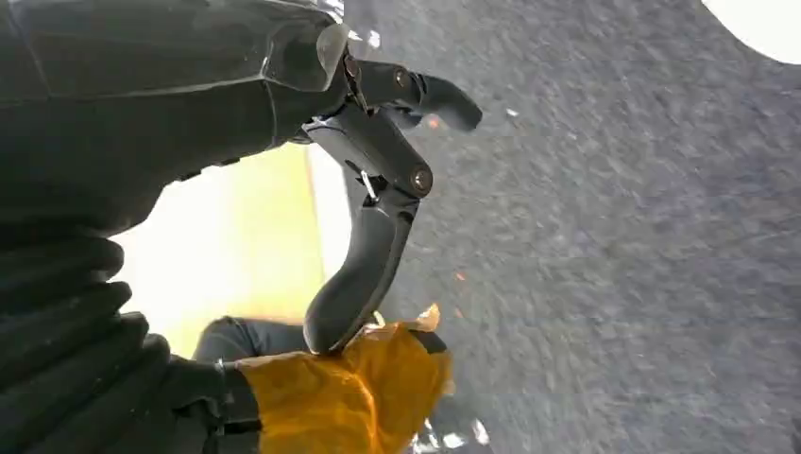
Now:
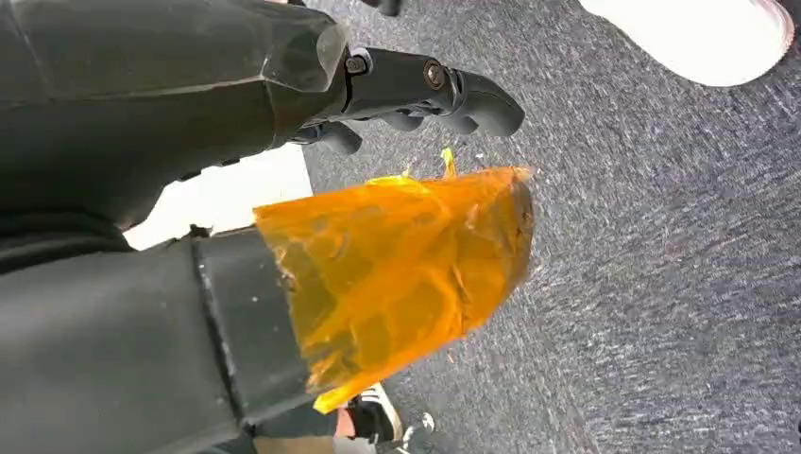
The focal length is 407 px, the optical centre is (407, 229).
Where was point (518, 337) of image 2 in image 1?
[528, 302]
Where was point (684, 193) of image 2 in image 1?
[727, 179]
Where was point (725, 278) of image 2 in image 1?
[757, 274]
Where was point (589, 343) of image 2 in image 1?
[601, 318]
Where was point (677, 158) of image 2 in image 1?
[728, 140]
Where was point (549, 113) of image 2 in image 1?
[592, 74]
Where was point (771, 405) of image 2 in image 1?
[776, 402]
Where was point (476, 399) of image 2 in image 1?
[479, 354]
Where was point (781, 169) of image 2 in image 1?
out of view
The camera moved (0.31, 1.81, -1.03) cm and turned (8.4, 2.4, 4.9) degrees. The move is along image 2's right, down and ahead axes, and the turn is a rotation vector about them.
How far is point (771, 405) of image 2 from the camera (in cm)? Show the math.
Same point in image 1: (776, 402)
Lens distortion: small
Without the rotation = (776, 402) rotated by (-8.4, -2.4, -4.9) degrees = (786, 435)
Parallax in y = 435 - 405 = 30 px
Pixels from centre = 435 - 229 = 206 px
Depth = (focal length * move down - pixels from centre * move ahead) / parallax = (407 * 1.81 - 206 * (-1.03)) / 30 = (736.67 - (-212.18)) / 30 = 948.85 / 30 = 31.6 cm
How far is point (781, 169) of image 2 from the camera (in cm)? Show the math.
Same point in image 1: out of view, so can't triangulate
Estimated depth ~ 30.9 cm
